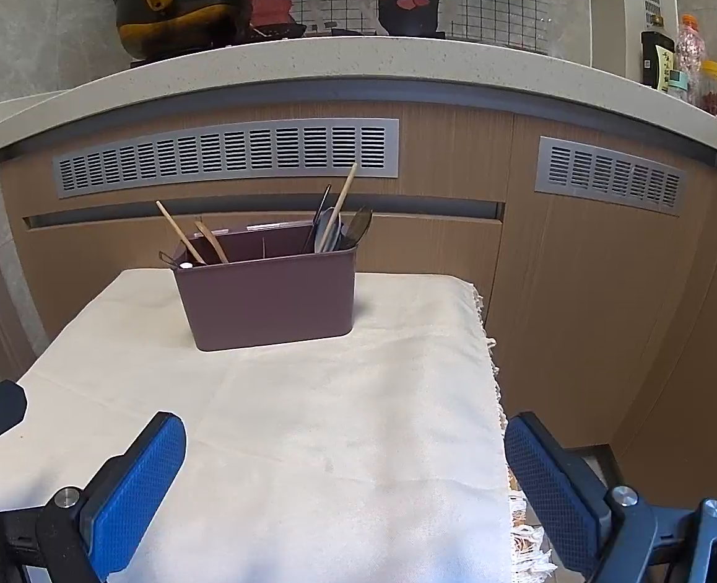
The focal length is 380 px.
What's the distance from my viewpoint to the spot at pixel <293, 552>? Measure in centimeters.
20.5 centimeters.
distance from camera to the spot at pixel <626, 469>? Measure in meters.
0.638 meters.
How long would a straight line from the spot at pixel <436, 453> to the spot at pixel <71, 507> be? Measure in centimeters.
26.3 centimeters.
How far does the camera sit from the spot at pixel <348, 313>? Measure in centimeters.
41.2 centimeters.
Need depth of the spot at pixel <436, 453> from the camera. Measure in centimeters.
27.4 centimeters.
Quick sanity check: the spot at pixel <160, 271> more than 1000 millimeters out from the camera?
No.
